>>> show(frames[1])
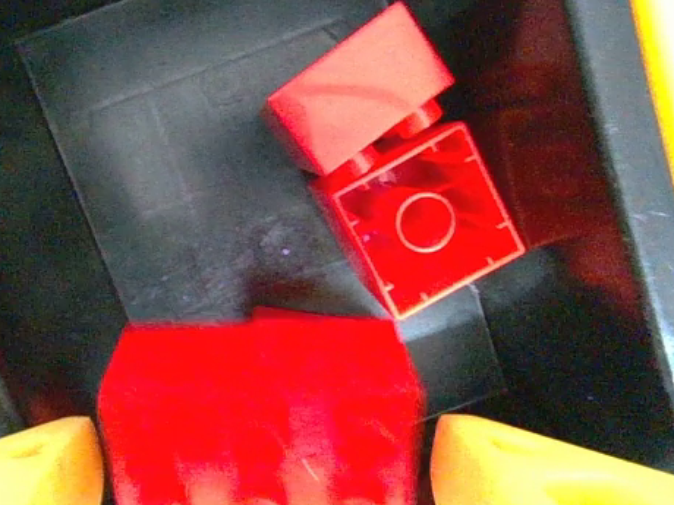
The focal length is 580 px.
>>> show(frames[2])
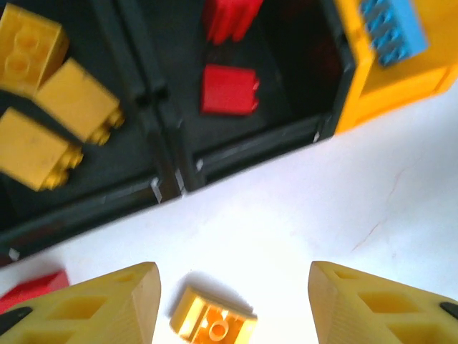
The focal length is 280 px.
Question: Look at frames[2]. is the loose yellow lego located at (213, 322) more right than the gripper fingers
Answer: no

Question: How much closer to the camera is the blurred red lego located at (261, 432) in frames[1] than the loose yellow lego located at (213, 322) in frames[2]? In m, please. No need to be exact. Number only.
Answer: 0.12

